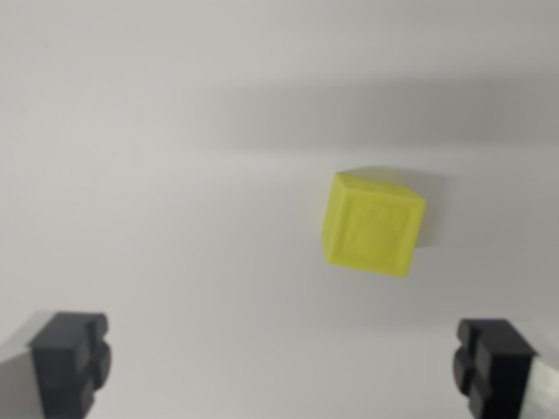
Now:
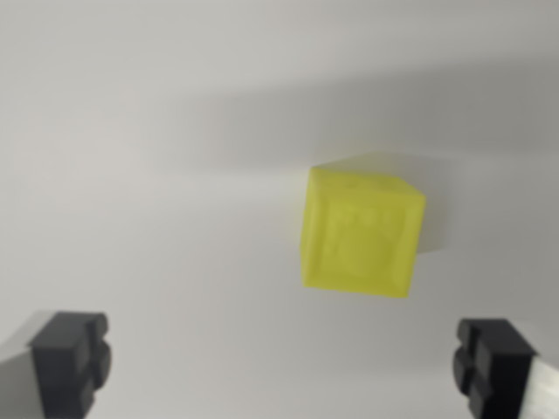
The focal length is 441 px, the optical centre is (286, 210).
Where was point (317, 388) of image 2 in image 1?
[325, 354]
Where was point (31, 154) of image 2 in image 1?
[113, 147]
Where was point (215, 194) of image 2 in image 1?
[257, 189]
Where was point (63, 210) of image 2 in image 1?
[134, 194]
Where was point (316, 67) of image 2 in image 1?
[346, 95]
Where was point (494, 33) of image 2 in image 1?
[485, 79]
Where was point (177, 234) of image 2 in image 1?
[224, 219]
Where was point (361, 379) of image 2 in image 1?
[362, 348]
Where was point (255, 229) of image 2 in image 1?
[286, 219]
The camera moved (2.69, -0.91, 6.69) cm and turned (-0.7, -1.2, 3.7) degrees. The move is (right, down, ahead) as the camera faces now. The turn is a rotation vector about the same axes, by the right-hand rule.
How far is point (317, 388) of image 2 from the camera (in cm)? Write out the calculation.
In image 1: (325, 354)
Lens distortion: small
Without the rotation = (325, 354) rotated by (0.7, 1.2, -3.7) degrees = (343, 345)
Parallax in y = 345 - 388 = -43 px
Pixels from centre = 345 - 210 = 135 px
Depth = (focal length · move down - pixels from centre · move ahead) / parallax = (441 · (-0.91) - 135 · 6.69) / (-43) = (-401.31 - 903.15) / (-43) = -1304.46 / (-43) = 30.3 cm
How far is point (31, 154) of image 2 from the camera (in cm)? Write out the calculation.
In image 1: (113, 147)
Lens distortion: small
Without the rotation = (113, 147) rotated by (0.7, 1.2, -3.7) degrees = (119, 153)
Parallax in x = 119 - 31 = 88 px
Pixels from centre = 119 - 286 = -167 px
Depth = (focal length · move right - pixels from centre · move ahead) / parallax = (441 · 2.69 - (-167) · 6.69) / 88 = (1186.29 - (-1117.23)) / 88 = 2303.52 / 88 = 26.2 cm
